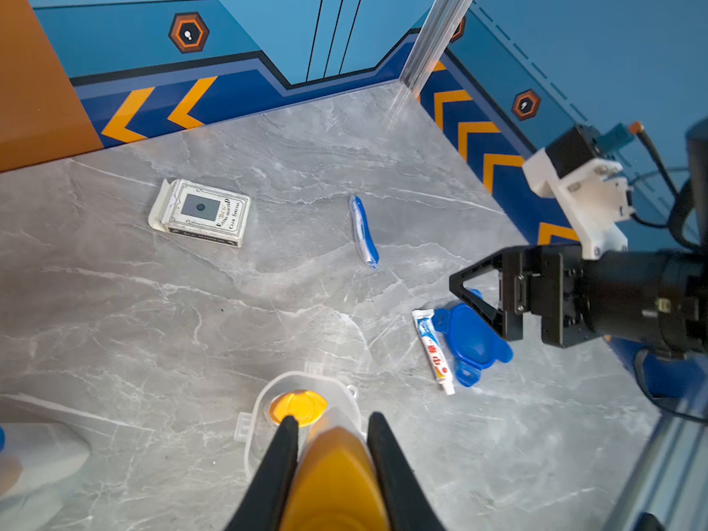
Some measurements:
> Give the depth of the spot at (x=553, y=386) relative to the camera. [meters] Answer in JSON.
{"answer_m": 0.448}
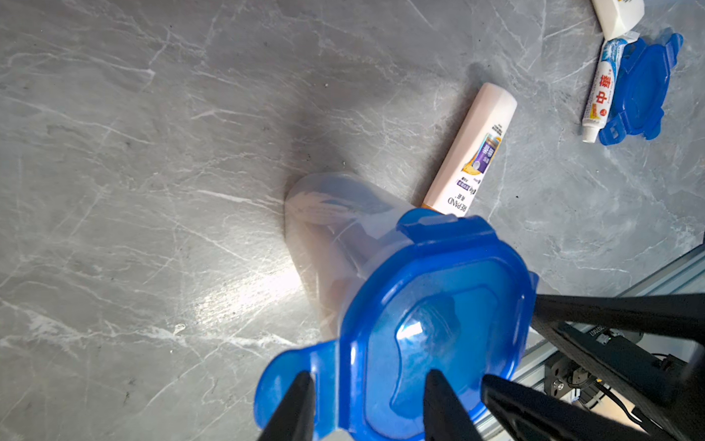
> Give the depth of the spot at (x=176, y=425) relative to the camera. [meters] Answer in JSON.
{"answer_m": 0.258}
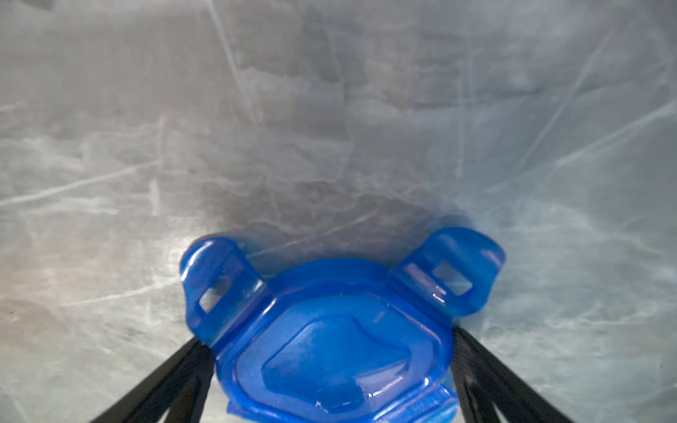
> Give the depth of the spot at (x=328, y=314) relative to the camera. [meters] Answer in JSON.
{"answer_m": 0.079}
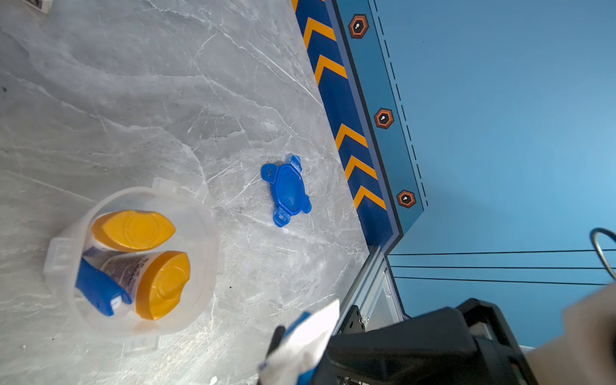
> Give the depth of the spot at (x=447, y=361) relative to the camera. [meters] Answer in JSON.
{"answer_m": 0.115}
